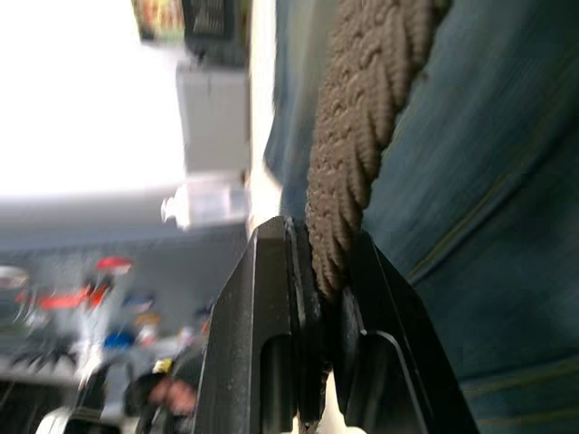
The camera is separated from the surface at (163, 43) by 0.661 meters.
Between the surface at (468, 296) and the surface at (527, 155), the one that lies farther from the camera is the surface at (468, 296).
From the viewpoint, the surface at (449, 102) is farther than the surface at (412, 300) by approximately 0.050 meters.
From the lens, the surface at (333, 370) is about 0.065 meters away.
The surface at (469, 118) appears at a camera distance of 0.106 meters.
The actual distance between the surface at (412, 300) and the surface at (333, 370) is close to 0.019 meters.
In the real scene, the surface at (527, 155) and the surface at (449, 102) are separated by 0.034 meters, point to point.
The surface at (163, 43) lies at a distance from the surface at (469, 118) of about 0.688 meters.
